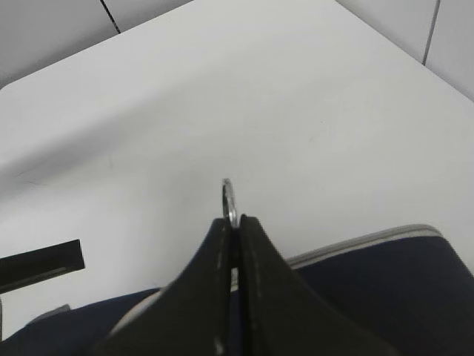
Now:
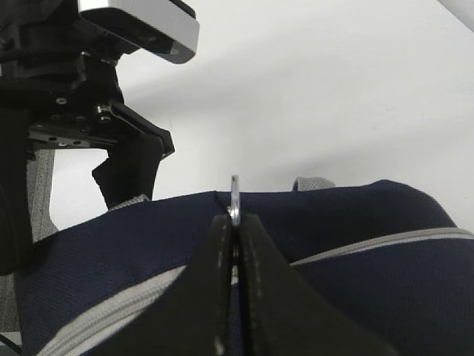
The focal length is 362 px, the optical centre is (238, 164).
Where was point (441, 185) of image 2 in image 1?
[371, 182]
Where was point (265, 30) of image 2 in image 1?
[191, 57]
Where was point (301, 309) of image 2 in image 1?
on the gripper
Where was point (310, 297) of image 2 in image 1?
on the gripper
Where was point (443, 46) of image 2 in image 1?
[356, 53]
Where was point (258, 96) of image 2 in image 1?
[192, 121]
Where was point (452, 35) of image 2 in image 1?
[362, 43]
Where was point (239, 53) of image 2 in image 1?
[168, 81]
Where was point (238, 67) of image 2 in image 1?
[168, 95]
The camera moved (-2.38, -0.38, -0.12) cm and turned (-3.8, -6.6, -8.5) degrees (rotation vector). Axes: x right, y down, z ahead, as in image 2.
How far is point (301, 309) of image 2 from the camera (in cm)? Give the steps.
Same point in image 1: it moves with the camera, so can't triangulate
Estimated depth ≈ 6.9 cm
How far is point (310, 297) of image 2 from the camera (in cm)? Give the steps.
Same point in image 1: it moves with the camera, so can't triangulate
Estimated depth ≈ 7.4 cm
